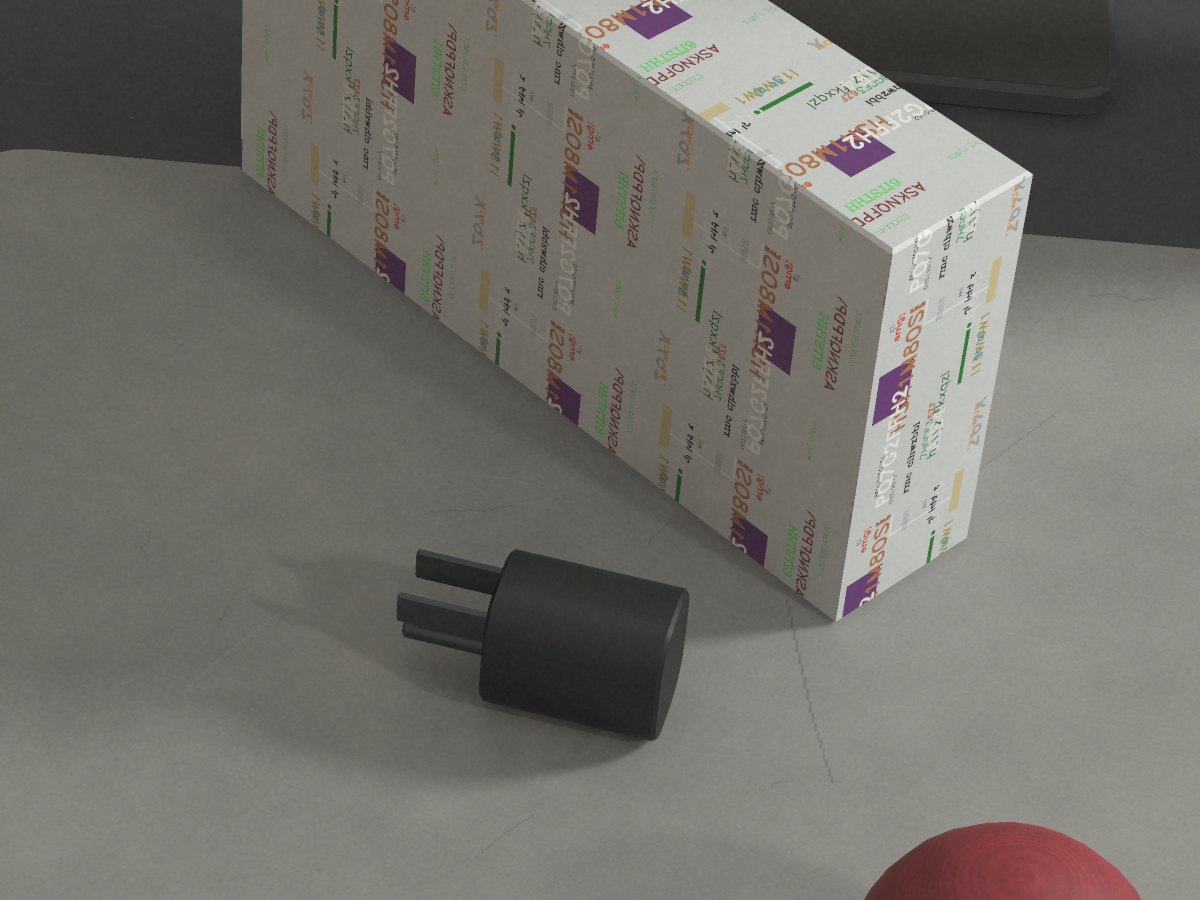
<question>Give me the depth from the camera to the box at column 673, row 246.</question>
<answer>~30.8 in</answer>
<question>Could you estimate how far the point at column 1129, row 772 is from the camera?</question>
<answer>~30.3 in</answer>
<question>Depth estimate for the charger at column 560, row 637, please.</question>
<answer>~29.6 in</answer>
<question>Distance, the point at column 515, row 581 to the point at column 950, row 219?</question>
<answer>~4.2 in</answer>
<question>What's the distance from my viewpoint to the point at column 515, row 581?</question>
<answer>~29.8 in</answer>
